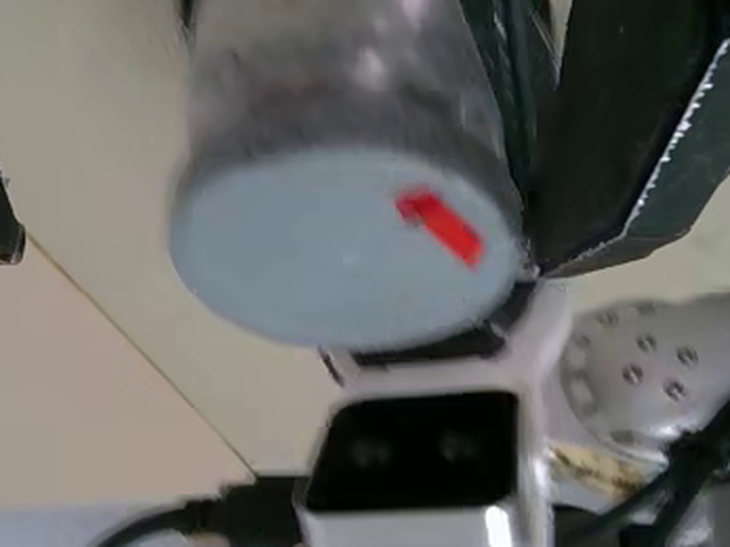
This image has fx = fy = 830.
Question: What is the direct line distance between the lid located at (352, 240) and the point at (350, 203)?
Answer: approx. 0.6 cm

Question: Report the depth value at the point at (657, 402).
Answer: approx. 23.9 cm

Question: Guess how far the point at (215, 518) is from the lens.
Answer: approx. 17.8 cm

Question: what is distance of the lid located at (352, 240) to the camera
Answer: approx. 10.3 cm

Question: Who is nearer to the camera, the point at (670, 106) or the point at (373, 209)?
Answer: the point at (670, 106)

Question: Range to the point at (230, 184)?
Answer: approx. 9.8 cm

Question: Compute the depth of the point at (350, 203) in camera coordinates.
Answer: approx. 9.8 cm

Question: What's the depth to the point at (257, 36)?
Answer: approx. 10.5 cm

